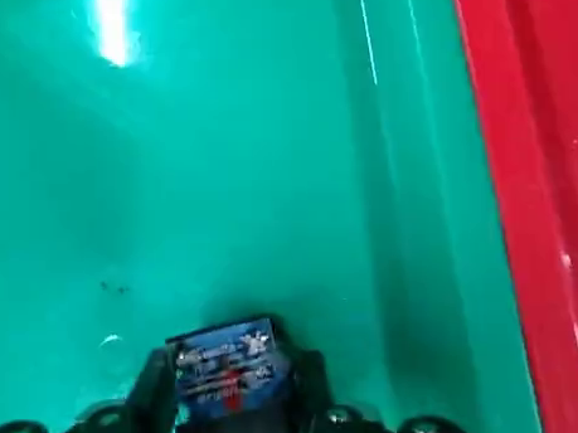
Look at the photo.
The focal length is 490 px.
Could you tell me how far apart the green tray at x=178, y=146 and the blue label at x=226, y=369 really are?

0.089 m

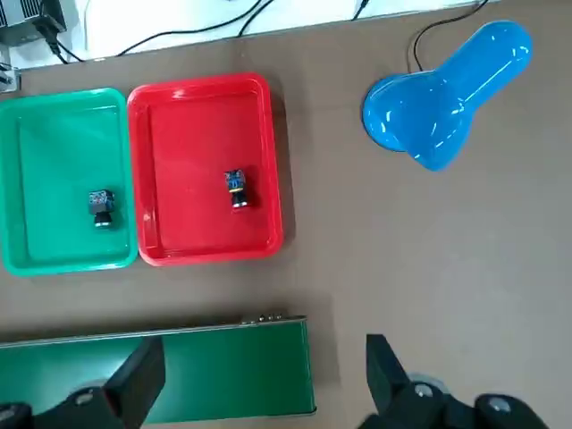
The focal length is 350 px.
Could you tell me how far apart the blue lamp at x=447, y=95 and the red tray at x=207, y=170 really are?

0.446 m

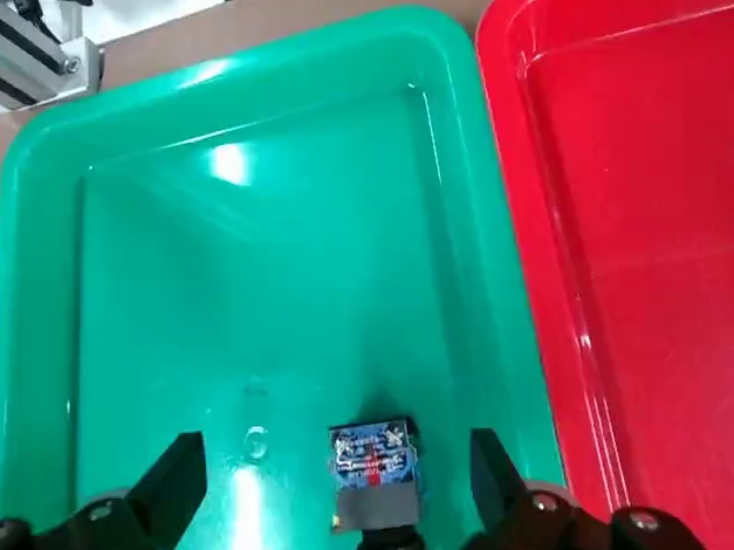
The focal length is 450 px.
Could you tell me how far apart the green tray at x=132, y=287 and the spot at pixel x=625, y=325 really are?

0.249 m

